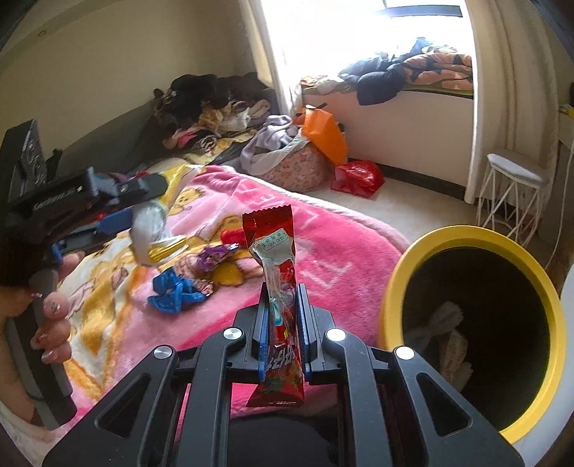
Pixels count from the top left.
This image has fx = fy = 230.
Prompt: How far is the spot at (425, 100) from me, looking through this camera?
[A] 0.47 metres [B] 0.98 metres
Response: B

Prompt: What's the distance from my viewpoint to the spot at (314, 100)?
[A] 2.61 metres [B] 1.63 metres
Response: B

Prompt: The spot at (415, 143) vs the spot at (433, 93): how much deeper into the scene is the first?
[A] 0.19 metres [B] 0.30 metres [C] 0.12 metres
Response: B

Prompt: What distance is the spot at (246, 393) from the camera at?
[A] 0.10 metres [B] 0.18 metres
Response: B

Prompt: How much distance lies between the spot at (433, 93) and the spot at (415, 143), point to point?
[A] 0.07 metres [B] 0.37 metres [C] 0.21 metres [D] 0.12 metres
Response: B

Prompt: please estimate depth for the spot at (349, 153)
[A] 1.67 metres [B] 0.86 metres
Response: A

Prompt: Where along the depth axis is the spot at (99, 161), counting from the camera?
[A] 5.73 metres [B] 1.49 metres [C] 3.66 metres [D] 2.33 metres
Response: B

